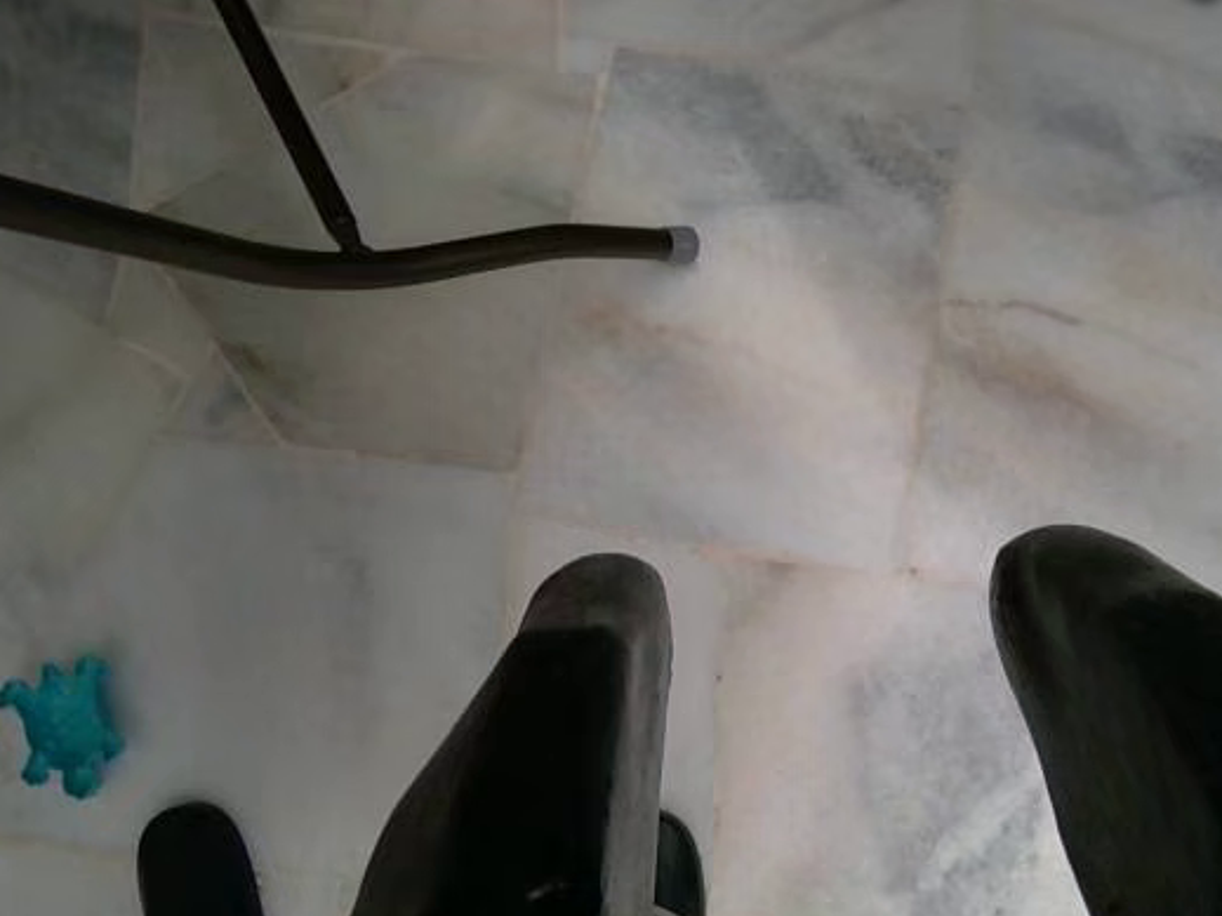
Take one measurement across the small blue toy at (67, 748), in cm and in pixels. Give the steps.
Actual span ≈ 9.1 cm
Edge pixels: (49, 664), (78, 797)
Span in pixels = √((78 - 49)² + (797 - 664)²) = 136 px
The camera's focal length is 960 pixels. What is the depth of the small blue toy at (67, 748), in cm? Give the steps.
Depth = focal length × actual span / span in pixels = 960 × 9.1 / 136 = 64.2 cm
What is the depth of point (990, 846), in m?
0.65
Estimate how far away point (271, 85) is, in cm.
55.8
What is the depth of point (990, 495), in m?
0.68
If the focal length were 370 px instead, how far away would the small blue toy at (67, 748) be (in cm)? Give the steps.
Depth = focal length × actual span / span in pixels = 370 × 9.1 / 136 = 24.8 cm
